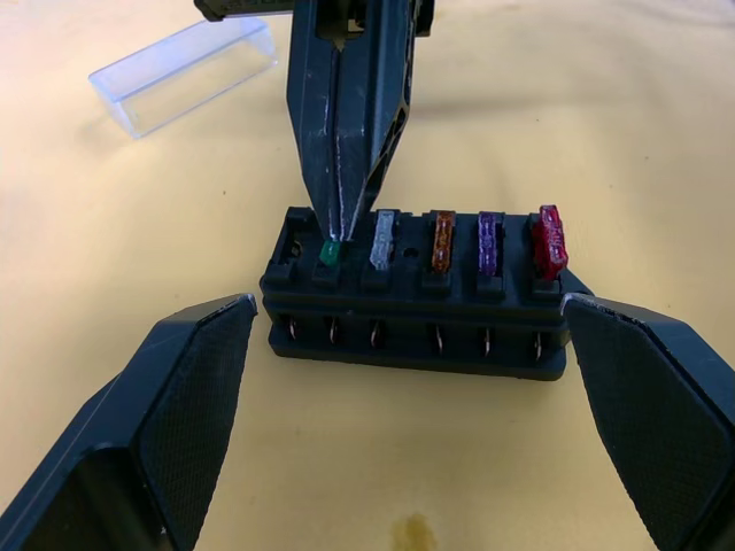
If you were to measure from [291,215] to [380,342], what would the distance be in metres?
0.050

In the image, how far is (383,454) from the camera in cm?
13.2

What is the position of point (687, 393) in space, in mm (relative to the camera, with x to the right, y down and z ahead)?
(44, 17, 62)

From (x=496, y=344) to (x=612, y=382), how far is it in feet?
0.186

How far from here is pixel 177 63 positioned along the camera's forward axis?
0.789 ft

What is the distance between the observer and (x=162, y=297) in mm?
173

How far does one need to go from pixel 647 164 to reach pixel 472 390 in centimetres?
12.6

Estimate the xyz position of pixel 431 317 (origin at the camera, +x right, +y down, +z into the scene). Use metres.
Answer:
(0.019, 0.013, 0.132)

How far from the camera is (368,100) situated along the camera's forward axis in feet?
0.379

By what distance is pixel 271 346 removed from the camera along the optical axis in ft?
0.487

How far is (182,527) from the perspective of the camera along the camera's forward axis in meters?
0.067

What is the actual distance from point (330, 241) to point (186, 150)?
0.128m

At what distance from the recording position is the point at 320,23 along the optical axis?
4.81 inches

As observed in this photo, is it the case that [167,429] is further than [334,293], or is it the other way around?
[334,293]

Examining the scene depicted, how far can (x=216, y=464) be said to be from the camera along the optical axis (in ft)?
0.260

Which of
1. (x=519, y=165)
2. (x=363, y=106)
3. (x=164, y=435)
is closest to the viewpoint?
(x=164, y=435)

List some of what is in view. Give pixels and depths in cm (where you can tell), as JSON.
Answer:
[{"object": "fuse box", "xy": [417, 293], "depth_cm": 13.0}, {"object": "clear cover", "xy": [185, 76]}, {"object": "green fuse", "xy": [332, 253], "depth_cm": 13.4}]

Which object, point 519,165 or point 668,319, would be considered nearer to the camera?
point 668,319
